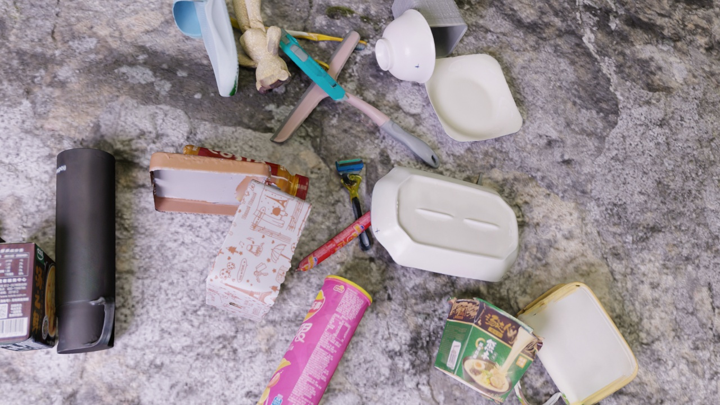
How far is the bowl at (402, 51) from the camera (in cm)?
83.6
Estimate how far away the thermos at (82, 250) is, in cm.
62.6
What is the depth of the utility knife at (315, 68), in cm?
80.2
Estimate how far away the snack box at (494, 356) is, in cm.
71.3
